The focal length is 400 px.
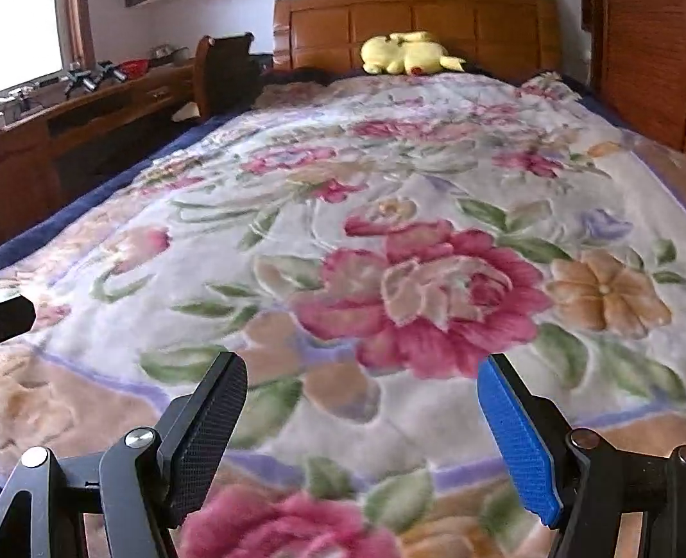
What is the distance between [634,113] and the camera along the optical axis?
0.980 meters

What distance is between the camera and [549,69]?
1.624 metres

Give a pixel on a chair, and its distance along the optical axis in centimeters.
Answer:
(224, 75), 142.0 centimeters

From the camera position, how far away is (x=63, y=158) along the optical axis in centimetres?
118.7

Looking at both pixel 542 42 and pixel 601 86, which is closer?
pixel 601 86

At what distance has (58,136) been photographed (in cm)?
109.5

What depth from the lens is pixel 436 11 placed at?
1598 mm

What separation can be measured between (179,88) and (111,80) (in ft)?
1.247

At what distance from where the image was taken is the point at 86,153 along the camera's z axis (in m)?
1.321

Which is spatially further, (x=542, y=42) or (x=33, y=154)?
(x=542, y=42)

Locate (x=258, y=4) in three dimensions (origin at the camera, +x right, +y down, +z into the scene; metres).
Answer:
(-0.489, -1.482, 1.776)

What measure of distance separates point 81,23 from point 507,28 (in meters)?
2.138

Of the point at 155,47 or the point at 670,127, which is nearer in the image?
the point at 670,127

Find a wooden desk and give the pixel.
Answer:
(12,158)

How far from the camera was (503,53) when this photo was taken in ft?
5.317

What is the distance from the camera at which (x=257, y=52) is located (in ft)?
6.296

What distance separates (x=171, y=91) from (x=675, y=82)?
2.085m

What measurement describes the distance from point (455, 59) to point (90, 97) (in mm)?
1650

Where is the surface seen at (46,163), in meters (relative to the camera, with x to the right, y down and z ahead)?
(-1.041, -0.375, 1.062)
